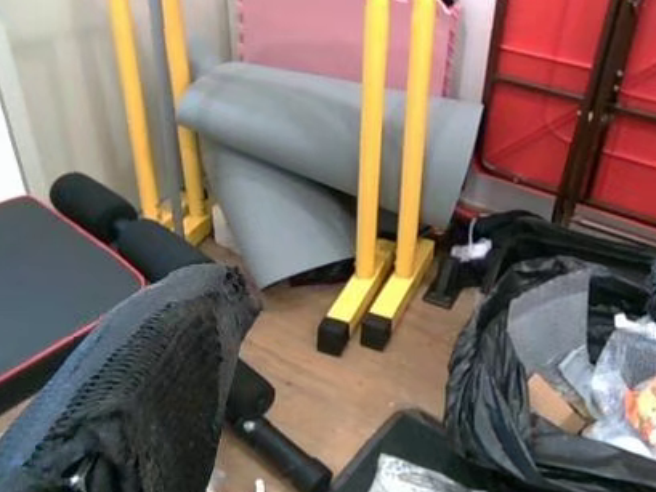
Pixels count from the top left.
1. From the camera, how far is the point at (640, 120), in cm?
116 centimeters
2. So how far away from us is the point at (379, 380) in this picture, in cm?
119 centimeters
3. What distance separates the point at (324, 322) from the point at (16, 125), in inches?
26 inches
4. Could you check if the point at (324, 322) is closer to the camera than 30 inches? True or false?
False
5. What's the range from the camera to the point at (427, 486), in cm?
99 centimeters
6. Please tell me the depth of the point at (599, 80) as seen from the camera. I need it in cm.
113 centimeters
